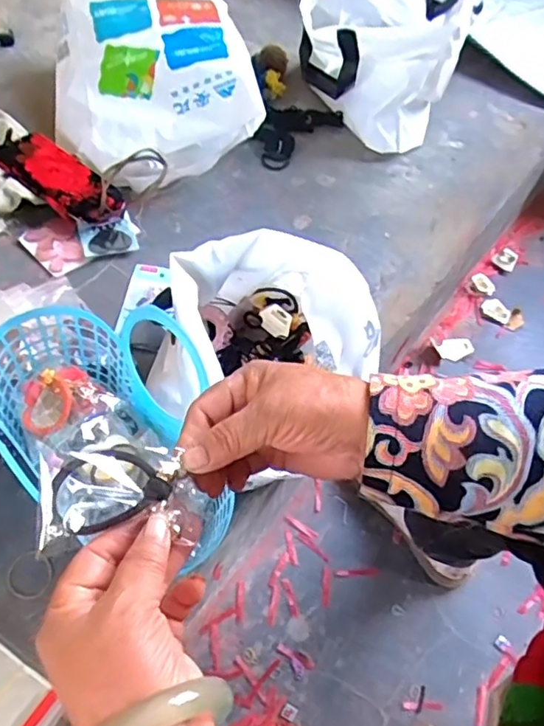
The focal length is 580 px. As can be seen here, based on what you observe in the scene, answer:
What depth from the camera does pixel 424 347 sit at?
1011 millimetres

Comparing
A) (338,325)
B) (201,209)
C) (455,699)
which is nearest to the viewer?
(338,325)

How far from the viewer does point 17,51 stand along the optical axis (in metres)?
1.077

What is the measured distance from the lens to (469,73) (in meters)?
1.174

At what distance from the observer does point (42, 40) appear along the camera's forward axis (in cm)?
110.4

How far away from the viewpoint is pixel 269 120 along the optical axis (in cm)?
100.0

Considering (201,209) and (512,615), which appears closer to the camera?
(512,615)

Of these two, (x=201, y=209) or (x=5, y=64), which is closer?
(x=201, y=209)

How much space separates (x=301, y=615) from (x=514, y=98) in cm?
101.5

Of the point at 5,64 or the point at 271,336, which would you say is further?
the point at 5,64

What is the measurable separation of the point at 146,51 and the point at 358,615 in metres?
0.861

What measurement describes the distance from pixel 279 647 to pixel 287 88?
90.6 cm

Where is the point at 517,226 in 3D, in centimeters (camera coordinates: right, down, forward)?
(49.6, -27.4, 119.5)

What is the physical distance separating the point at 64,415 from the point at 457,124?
34.95 inches

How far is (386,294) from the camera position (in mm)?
827

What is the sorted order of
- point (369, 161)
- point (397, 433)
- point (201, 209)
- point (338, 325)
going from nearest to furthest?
point (397, 433), point (338, 325), point (201, 209), point (369, 161)

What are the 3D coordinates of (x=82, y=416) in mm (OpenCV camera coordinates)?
(-181, 51, 554)

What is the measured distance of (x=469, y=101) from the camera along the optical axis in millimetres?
1114

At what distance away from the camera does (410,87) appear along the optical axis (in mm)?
934

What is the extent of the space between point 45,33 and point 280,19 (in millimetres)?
481

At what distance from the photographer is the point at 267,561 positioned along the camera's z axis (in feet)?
2.558

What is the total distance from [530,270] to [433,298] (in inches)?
15.78

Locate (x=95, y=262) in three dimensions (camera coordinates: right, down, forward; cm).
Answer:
(-24.3, -13.8, 80.3)
